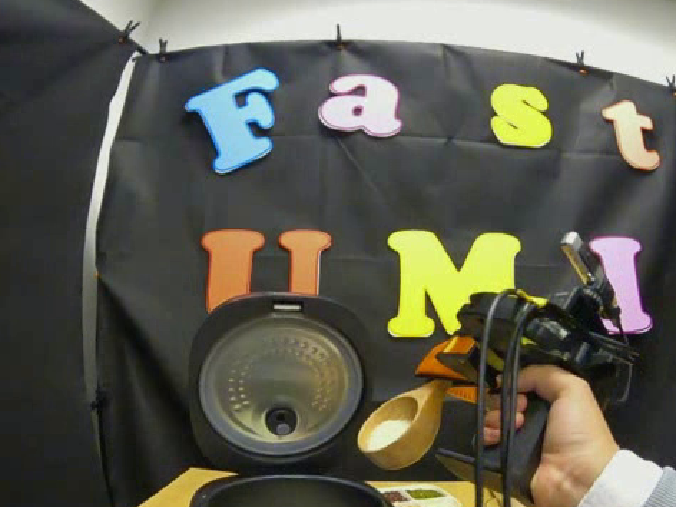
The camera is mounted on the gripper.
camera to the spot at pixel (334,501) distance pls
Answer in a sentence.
The spot at pixel (334,501) is at a depth of 41.8 cm.
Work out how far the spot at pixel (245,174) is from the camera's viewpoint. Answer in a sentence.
Along the camera's viewing axis, the spot at pixel (245,174) is 110.5 cm out.
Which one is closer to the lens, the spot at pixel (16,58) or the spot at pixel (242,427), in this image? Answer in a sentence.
Comparing the spot at pixel (16,58) with the spot at pixel (242,427), the nearer to the camera is the spot at pixel (242,427).
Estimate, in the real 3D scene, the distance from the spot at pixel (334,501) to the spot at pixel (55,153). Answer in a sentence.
The 3D distance between the spot at pixel (334,501) and the spot at pixel (55,153) comes to 99.9 cm.
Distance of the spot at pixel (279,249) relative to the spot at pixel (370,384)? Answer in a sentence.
The spot at pixel (279,249) lies at a distance from the spot at pixel (370,384) of about 60.5 cm.
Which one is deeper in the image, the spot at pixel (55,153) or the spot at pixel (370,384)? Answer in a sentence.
When the spot at pixel (370,384) and the spot at pixel (55,153) are compared by camera distance, the farther is the spot at pixel (55,153).
